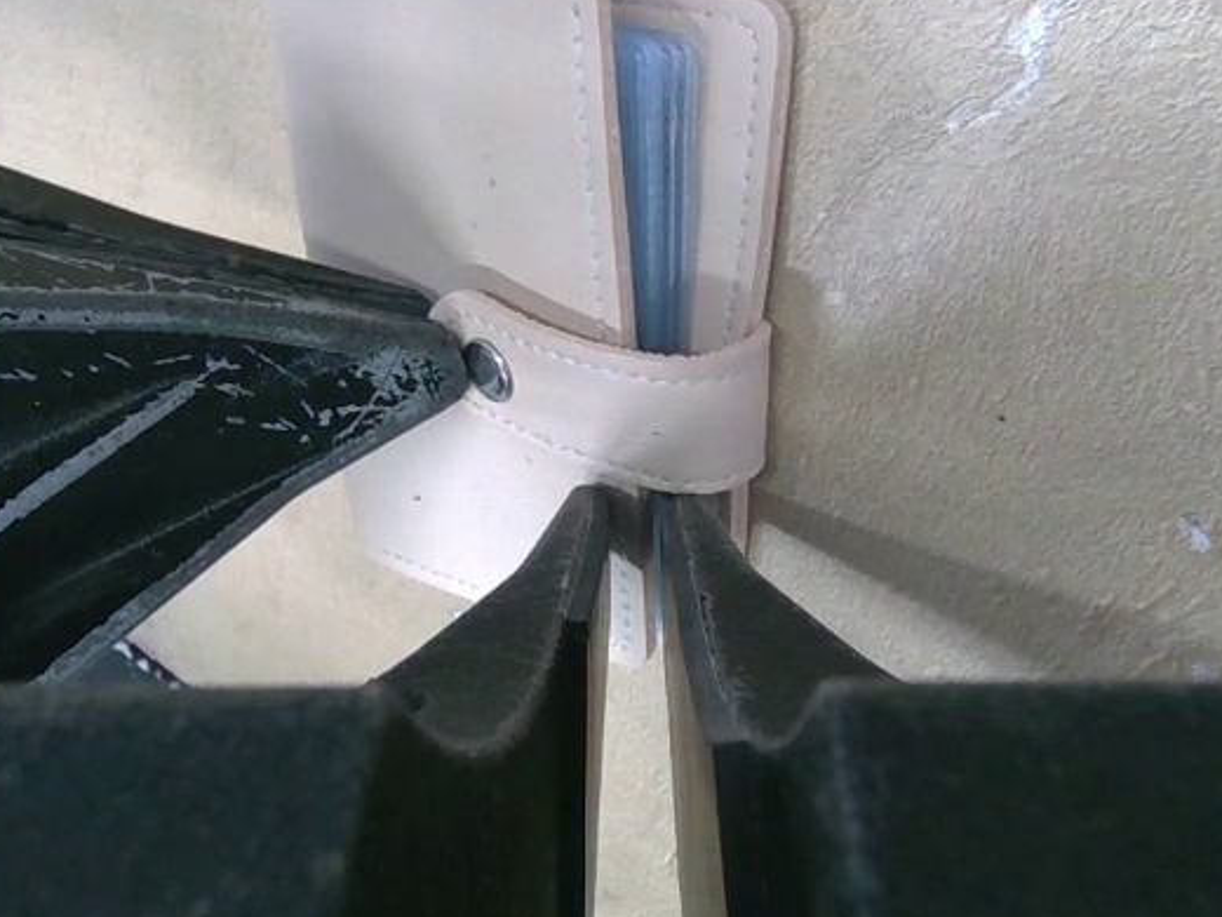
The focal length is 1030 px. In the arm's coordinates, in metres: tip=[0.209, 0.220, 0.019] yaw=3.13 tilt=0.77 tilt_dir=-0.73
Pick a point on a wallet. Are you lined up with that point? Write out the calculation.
Wallet: pixel (541, 102)
Where the gripper would land if lowered straight down: (689, 468)
Gap right in the picture ≈ -0.010 m
Gap up in the picture ≈ 0.057 m
Picture right, in the arm's axes = (cos(yaw), sin(yaw)) = (cos(3.13), sin(3.13)) = (-1.000, 0.012)
Picture up, in the arm's axes = (-sin(yaw), cos(yaw)) = (-0.012, -1.000)
Move = gap right × picture right + gap up × picture up = -0.010 × (-1.000, 0.012) + 0.057 × (-0.012, -1.000) = (0.009, -0.057) m
Target = tip + move = (0.209, 0.220) + (0.009, -0.057) = (0.218, 0.163) m
Distance to move = √(0.009² + (-0.057)²) = 0.058 m
Lined up (within 0.02 m)? 0.058 ≥ 0.02, so no
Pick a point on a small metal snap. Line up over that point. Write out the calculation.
Small metal snap: pixel (485, 360)
Where the gripper would land if lowered straight down: (689, 468)
Gap right in the picture ≈ -0.020 m
Gap up in the picture ≈ 0.021 m
Picture right, in the arm's axes = (cos(yaw), sin(yaw)) = (cos(3.13), sin(3.13)) = (-1.000, 0.012)
Picture up, in the arm's axes = (-sin(yaw), cos(yaw)) = (-0.012, -1.000)
Move = gap right × picture right + gap up × picture up = -0.020 × (-1.000, 0.012) + 0.021 × (-0.012, -1.000) = (0.020, -0.021) m
Target = tip + move = (0.209, 0.220) + (0.020, -0.021) = (0.229, 0.199) m
Distance to move = √(0.020² + (-0.021)²) = 0.029 m
Already lined up (within 0.02 m)? 0.029 ≥ 0.02, so no
